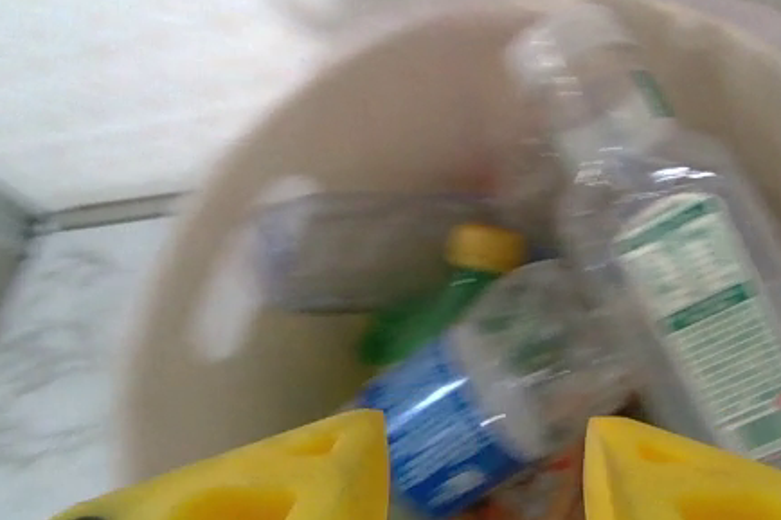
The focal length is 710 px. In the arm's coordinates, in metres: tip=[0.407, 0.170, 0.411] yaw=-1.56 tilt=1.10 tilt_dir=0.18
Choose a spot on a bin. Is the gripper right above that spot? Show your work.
Bin: pixel (224, 279)
Spot straight below the gripper: below the picture
Offset right in the picture ~ -0.161 m
Offset up in the picture ~ 0.118 m
Picture right, in the arm's axes = (cos(yaw), sin(yaw)) = (cos(-1.56), sin(-1.56)) = (0.011, -1.000)
Picture up, in the arm's axes = (-sin(yaw), cos(yaw)) = (1.000, 0.011)
Move = offset right * picture right + offset up * picture up = -0.161 * (0.011, -1.000) + 0.118 * (1.000, 0.011) = (0.116, 0.162) m
New position = tip + move = (0.407, 0.170) + (0.116, 0.162) = (0.523, 0.332) m
Length of the move = sqrt(0.116**2 + 0.162**2) = 0.199 m
Lined up (within 0.02 m)? 0.199 >= 0.02, so no
